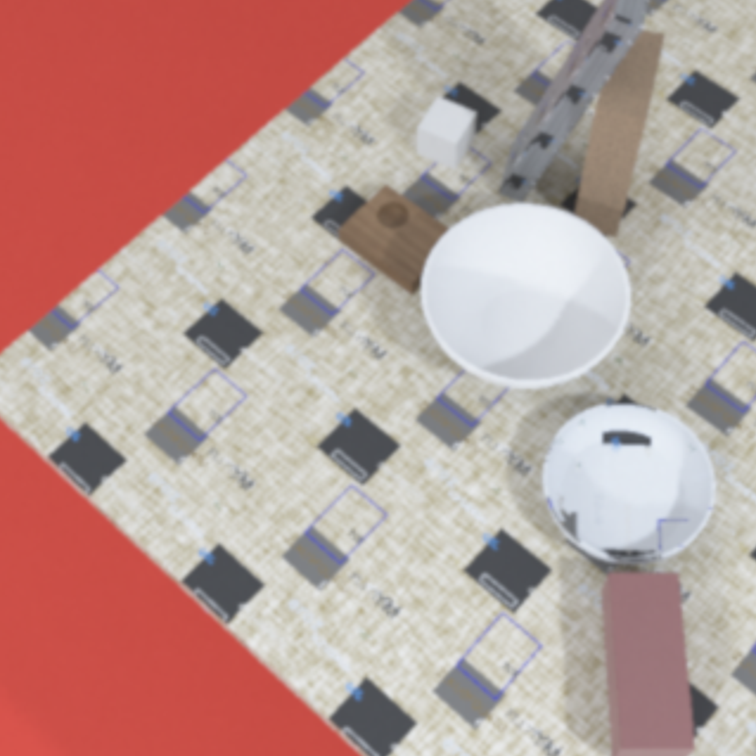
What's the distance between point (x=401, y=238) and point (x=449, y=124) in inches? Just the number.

4.4

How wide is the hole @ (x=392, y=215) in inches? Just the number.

1.1

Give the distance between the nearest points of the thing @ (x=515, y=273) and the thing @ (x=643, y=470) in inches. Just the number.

1.0

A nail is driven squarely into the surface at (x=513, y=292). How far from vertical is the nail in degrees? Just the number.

5

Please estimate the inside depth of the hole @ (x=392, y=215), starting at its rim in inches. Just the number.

0.4

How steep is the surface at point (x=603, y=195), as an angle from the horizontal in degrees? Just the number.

90

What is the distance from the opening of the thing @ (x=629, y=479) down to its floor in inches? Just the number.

1.1

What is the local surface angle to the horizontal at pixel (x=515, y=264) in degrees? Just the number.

41

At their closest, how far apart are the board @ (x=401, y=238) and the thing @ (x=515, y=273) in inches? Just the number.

0.8

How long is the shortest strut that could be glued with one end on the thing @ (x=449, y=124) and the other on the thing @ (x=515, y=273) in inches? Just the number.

3.4

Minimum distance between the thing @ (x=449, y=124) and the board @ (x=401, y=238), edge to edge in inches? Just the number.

2.0

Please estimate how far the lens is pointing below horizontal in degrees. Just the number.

63

